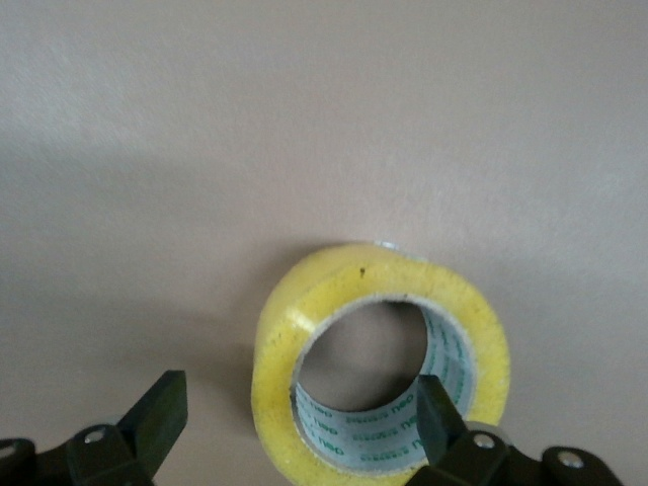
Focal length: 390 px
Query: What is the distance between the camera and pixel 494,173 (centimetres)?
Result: 20.7 centimetres
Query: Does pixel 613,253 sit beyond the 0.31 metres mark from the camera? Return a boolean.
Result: false
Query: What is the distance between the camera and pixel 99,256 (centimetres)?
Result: 18.1 centimetres
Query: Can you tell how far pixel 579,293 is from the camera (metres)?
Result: 0.225 metres
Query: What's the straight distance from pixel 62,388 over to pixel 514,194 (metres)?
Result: 0.248 metres
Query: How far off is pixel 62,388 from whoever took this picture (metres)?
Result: 0.185 metres
